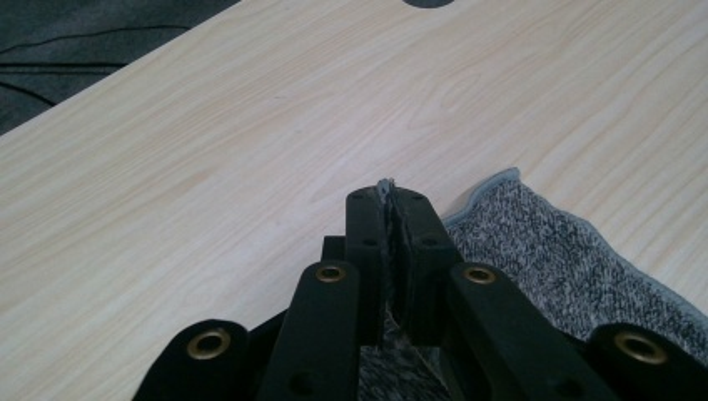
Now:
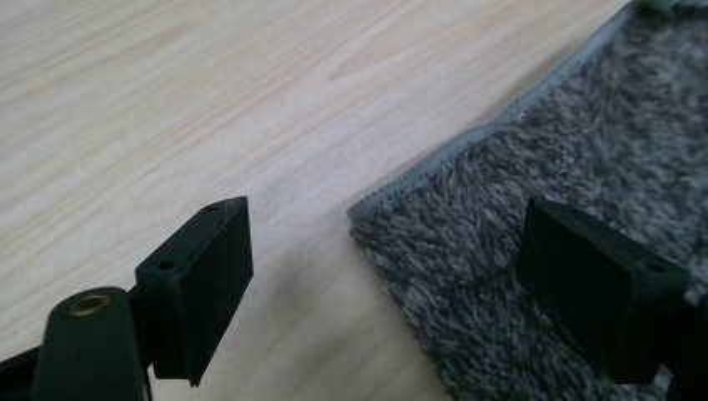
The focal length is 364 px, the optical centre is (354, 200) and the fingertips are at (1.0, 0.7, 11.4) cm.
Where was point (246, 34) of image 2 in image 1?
[251, 173]
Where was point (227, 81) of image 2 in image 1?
[240, 208]
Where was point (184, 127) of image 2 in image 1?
[212, 245]
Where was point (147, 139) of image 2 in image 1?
[188, 254]
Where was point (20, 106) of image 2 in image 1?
[100, 236]
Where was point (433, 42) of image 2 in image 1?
[378, 170]
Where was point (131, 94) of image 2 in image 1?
[175, 222]
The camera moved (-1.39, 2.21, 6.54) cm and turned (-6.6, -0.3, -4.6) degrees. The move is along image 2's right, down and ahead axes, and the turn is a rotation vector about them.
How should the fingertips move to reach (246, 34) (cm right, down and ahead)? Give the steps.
Match in image 1: (251, 173)
Lens distortion: small
Corrected for the turn = (251, 173) rotated by (6.6, 0.3, 4.6) degrees = (256, 122)
Disparity in y = 122 − 34 = 88 px
Pixels from centre = 122 − 200 = -78 px
Depth = (focal length × move down − pixels from centre × move ahead) ÷ disparity = (364 × 2.21 − (-78) × 6.54) ÷ 88 = (804.44 − (-510.12)) ÷ 88 = 1314.56 ÷ 88 = 14.9 cm
Right of the camera = (x − centre x) × depth ÷ focal length = (246 − 354) × 14.9 ÷ 364 = -4.4 cm
Down from the camera = (y − centre y) × depth ÷ focal length = (34 − 200) × 14.9 ÷ 364 = -6.8 cm
Offset = (right, down, depth) − fingertips = (-4.4, -6.8, 14.9) − (1.0, 0.7, 11.4) = (-5.4, -7.5, 3.5) cm
Would closing now pinch that exact spot? no
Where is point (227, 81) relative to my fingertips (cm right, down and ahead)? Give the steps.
Match in image 1: (240, 208)
Lens distortion: small
Corrected for the turn = (240, 208) rotated by (6.6, 0.3, 4.6) degrees = (243, 157)
Disparity in y = 157 − 81 = 76 px
Pixels from centre = 157 − 200 = -43 px
Depth = (focal length × move down − pixels from centre × move ahead) ÷ disparity = (364 × 2.21 − (-43) × 6.54) ÷ 76 = (804.44 − (-281.22)) ÷ 76 = 1085.66 ÷ 76 = 14.3 cm
Right of the camera = (x − centre x) × depth ÷ focal length = (227 − 354) × 14.3 ÷ 364 = -5.0 cm
Down from the camera = (y − centre y) × depth ÷ focal length = (81 − 200) × 14.3 ÷ 364 = -4.7 cm
Offset = (right, down, depth) − fingertips = (-5.0, -4.7, 14.3) − (1.0, 0.7, 11.4) = (-6.0, -5.4, 2.9) cm
Would closing now pinch that exact spot? no
